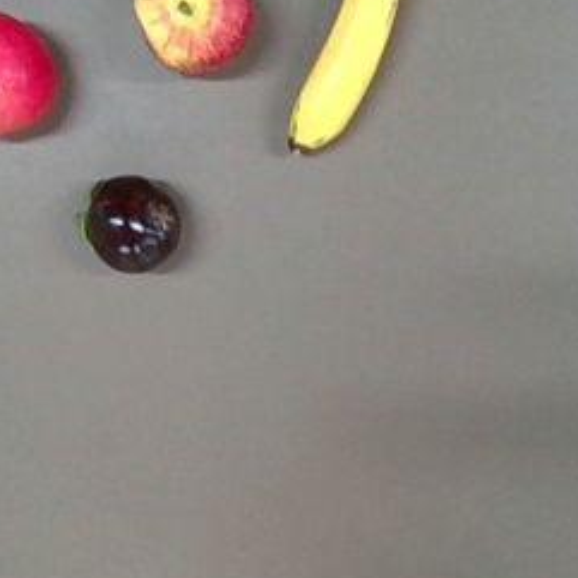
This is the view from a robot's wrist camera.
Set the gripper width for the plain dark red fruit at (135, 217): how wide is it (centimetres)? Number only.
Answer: 5.9
